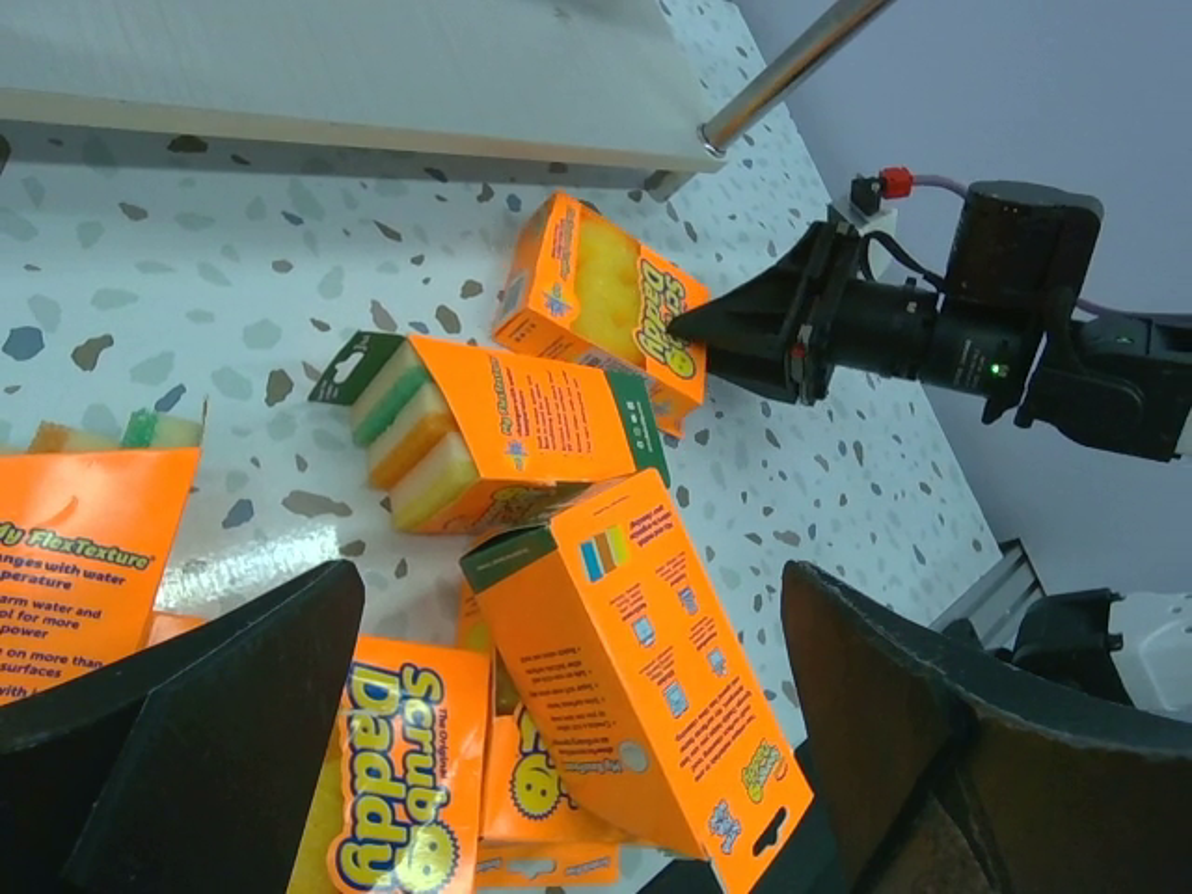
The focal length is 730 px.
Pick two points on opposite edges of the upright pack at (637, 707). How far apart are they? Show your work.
True size ≈ 9.0 cm
Edges: (550, 749), (743, 656)
Size in pixels = √((743 - 550)² + (749 - 656)²) = 214 px
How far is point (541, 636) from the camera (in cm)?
28.9
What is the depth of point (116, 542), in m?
0.213
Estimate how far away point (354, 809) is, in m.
0.258
